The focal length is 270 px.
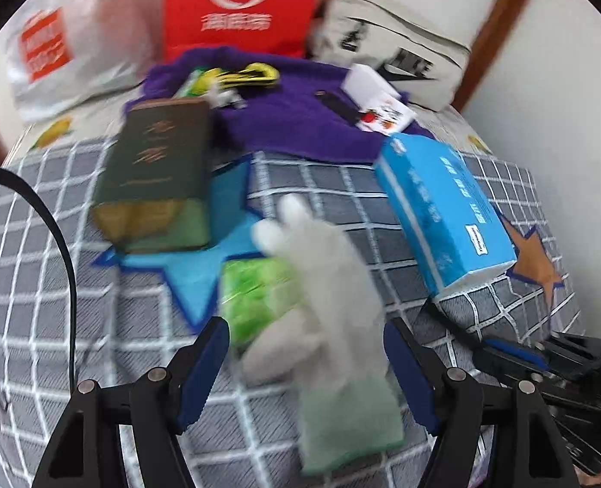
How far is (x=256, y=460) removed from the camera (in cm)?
12.1

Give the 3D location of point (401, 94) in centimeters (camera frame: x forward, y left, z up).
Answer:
(34.2, -15.5, 23.3)

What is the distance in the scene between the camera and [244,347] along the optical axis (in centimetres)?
15.6

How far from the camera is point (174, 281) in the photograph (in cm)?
17.2

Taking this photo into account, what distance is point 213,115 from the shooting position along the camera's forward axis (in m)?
0.191

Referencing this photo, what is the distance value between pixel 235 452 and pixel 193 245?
0.475 ft

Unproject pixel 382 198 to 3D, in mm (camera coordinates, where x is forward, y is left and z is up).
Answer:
(261, -84, 47)

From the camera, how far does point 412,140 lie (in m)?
0.232

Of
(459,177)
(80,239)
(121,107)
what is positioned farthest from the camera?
(121,107)

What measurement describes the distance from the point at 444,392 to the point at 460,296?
184 millimetres

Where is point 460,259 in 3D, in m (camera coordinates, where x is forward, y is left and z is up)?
(0.170, -0.118, -0.011)

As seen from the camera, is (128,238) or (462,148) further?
(462,148)

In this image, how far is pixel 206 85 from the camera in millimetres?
253

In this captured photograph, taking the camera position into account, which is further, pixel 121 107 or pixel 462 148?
pixel 462 148

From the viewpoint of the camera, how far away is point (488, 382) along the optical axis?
0.168 metres

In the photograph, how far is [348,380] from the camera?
0.432ft

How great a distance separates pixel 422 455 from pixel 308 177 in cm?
26.3

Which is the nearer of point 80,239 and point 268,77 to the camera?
point 80,239

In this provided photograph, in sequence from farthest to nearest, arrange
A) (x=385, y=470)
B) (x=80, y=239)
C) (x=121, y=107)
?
(x=121, y=107)
(x=80, y=239)
(x=385, y=470)

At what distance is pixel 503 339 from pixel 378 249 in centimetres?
13.0

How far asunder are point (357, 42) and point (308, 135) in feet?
0.858

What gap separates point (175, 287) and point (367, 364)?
0.447 feet

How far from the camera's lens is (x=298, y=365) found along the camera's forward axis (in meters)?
0.136
